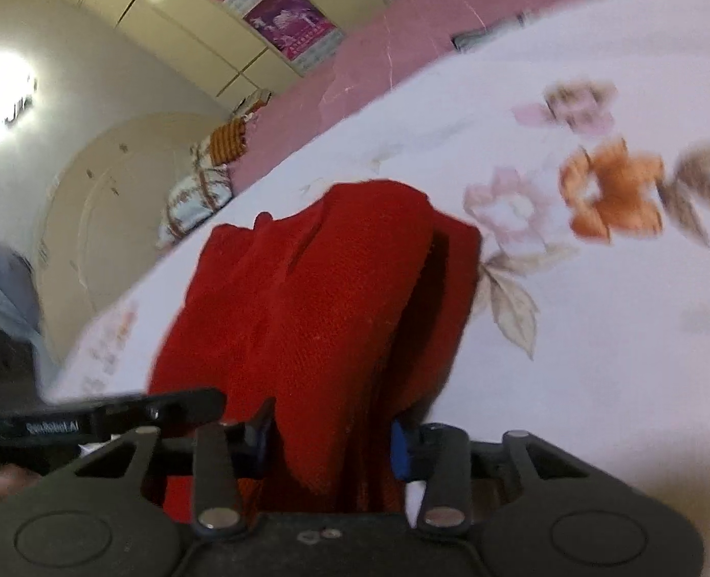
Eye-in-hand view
| the spot at pixel [62, 320] camera depth (centimeters) | 115 |
| the spot at pixel [12, 256] depth from viewpoint (centimeters) | 100 |
| the spot at pixel [577, 330]–the spot at pixel [192, 323] distance (centimeters) | 19 |
| the spot at pixel [249, 219] camera range (centimeters) | 35 |
| closer one (the spot at pixel [577, 330], the spot at pixel [295, 110]) | spot at pixel [577, 330] |
| the spot at pixel [624, 256] depth (from camera) (centimeters) | 11 |
| the spot at pixel [192, 323] z distance from camera (centimeters) | 21 |
| the spot at pixel [249, 219] ↔ the spot at pixel [295, 110] distance (centimeters) | 139 |
